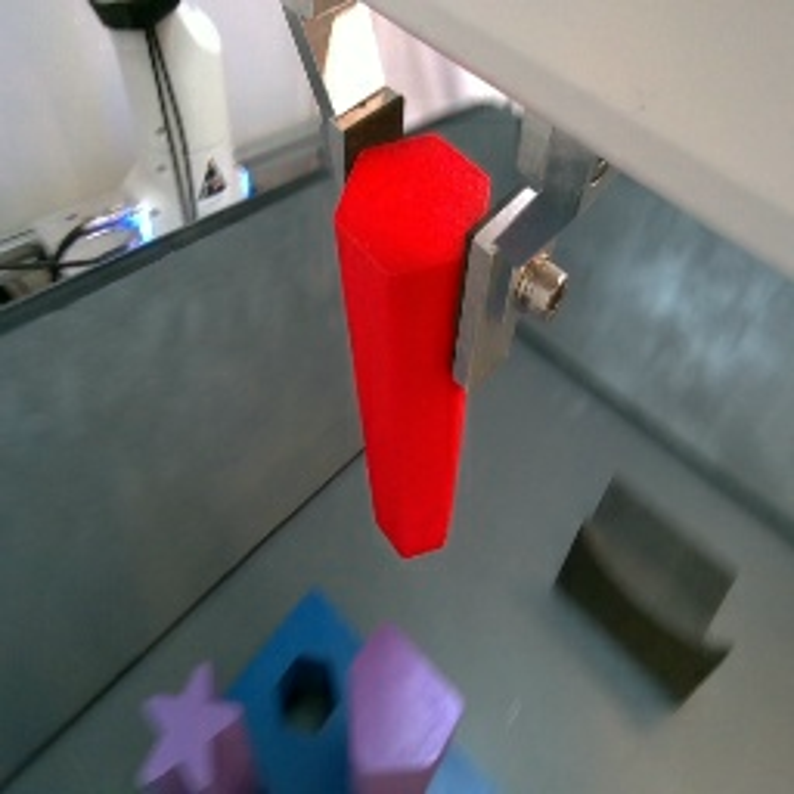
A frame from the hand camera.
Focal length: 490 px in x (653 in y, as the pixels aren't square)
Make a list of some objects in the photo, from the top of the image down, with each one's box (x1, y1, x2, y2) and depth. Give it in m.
1. dark gray curved block: [558, 481, 735, 701], 0.449 m
2. blue board with hole: [226, 592, 496, 794], 0.365 m
3. purple block: [350, 627, 462, 794], 0.233 m
4. purple star block: [136, 664, 257, 794], 0.219 m

